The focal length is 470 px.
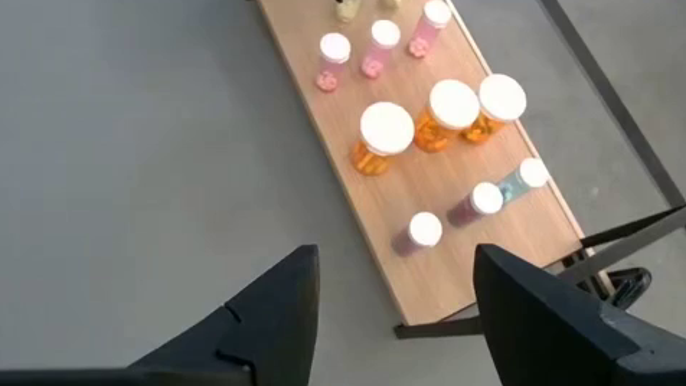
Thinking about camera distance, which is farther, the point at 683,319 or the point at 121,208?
the point at 683,319

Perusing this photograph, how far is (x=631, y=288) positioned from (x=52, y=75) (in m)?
0.599

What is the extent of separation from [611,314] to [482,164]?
1.308 ft

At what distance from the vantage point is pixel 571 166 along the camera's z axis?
1496mm

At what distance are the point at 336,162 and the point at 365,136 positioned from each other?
68 mm

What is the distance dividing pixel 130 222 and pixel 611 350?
16.95 inches

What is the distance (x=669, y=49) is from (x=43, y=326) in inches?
84.47

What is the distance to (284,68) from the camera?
0.504 meters

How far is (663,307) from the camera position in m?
1.416

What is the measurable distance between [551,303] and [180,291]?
0.389m

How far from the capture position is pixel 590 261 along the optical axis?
11.39 inches

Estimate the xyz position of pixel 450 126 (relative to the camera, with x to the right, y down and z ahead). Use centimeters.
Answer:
(9.0, -5.6, 38.6)

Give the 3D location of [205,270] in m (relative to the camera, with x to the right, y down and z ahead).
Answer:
(-0.123, 0.069, 0.424)

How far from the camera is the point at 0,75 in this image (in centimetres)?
44.7

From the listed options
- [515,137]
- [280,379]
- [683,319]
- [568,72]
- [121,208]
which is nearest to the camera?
[280,379]

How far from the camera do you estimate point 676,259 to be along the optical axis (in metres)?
1.483

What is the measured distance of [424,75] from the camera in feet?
1.565

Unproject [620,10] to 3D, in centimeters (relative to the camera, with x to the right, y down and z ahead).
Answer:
(109.1, -71.7, 177.9)

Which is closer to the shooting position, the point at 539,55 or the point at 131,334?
the point at 131,334

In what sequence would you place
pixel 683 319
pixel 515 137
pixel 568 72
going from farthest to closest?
pixel 568 72 → pixel 683 319 → pixel 515 137

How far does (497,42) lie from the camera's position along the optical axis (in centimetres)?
160.1

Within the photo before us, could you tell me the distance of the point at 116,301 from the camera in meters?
0.403

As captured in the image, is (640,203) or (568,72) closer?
(640,203)
